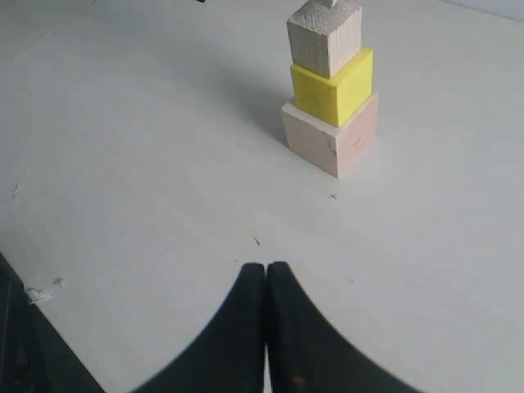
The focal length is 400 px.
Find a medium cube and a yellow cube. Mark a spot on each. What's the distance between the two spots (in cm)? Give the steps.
Medium cube: pixel (325, 38), depth ≈ 35.5 cm
Yellow cube: pixel (333, 89), depth ≈ 39.3 cm
Gap across the image ≈ 3.8 cm
Depth gap = 39.3 − 35.5 = 3.8 cm
Distance = √(gap across the image² + depth gap²) = √(3.8² + 3.8²) = 5.4 cm
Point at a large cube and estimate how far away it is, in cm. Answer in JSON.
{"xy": [332, 135], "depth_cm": 43.8}
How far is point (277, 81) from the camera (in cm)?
62.0
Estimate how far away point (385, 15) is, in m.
0.653
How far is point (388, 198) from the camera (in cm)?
47.3
